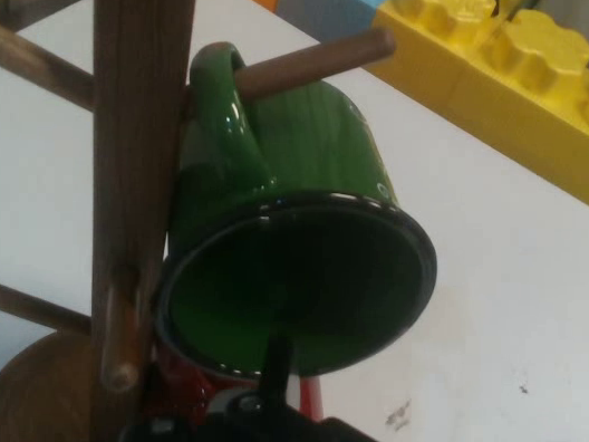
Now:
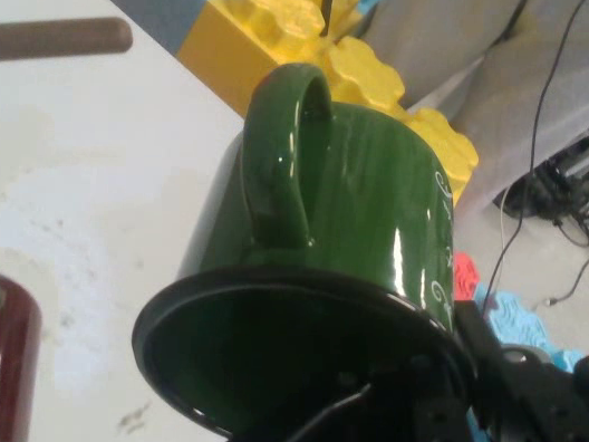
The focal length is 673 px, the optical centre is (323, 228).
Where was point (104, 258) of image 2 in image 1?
hidden
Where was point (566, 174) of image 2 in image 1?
out of view
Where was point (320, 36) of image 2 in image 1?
[492, 16]
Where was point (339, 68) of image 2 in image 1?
[520, 44]
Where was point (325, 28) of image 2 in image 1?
[496, 7]
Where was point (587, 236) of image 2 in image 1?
out of view
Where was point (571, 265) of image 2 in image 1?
out of view
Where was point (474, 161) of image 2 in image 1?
out of view
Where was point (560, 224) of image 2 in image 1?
out of view
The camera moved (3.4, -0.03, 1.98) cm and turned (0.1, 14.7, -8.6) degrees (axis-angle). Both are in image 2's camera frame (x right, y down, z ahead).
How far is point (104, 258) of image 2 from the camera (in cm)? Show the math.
In image 1: hidden, so can't triangulate
Depth by eye ≈ 46.7 cm
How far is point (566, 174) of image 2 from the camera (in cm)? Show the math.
In image 1: out of view, so can't triangulate
Depth by eye ≈ 184.4 cm
